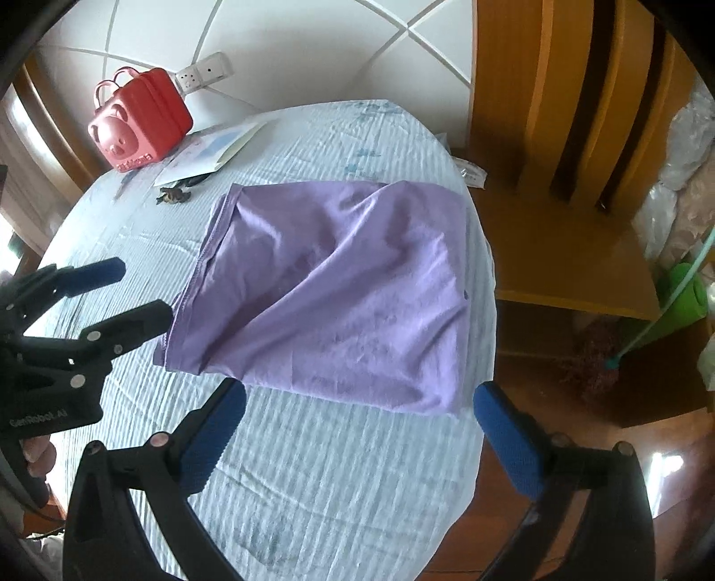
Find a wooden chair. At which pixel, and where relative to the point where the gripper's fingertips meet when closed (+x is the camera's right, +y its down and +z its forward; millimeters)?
(559, 179), offset (487, -339, 349)

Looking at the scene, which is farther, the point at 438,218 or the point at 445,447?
the point at 438,218

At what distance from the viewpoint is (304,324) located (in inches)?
8.41

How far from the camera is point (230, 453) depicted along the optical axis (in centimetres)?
18.1

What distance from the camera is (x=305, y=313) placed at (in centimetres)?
21.5

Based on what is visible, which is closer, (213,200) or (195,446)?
(195,446)

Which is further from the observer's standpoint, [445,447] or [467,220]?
[467,220]

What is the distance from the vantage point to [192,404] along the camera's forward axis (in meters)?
0.204

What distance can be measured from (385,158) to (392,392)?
27.6cm

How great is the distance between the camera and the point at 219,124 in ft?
1.619

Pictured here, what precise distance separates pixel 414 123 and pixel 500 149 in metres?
0.270

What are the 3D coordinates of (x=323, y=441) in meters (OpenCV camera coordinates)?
(-0.023, 0.098, 0.181)

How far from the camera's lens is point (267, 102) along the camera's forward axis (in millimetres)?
566

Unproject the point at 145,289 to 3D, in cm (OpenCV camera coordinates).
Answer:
(-27.1, -2.0, 27.9)

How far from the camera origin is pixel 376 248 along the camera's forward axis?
0.741 ft

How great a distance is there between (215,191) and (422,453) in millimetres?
406

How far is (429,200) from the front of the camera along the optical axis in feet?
0.804

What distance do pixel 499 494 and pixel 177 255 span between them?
3.399 ft
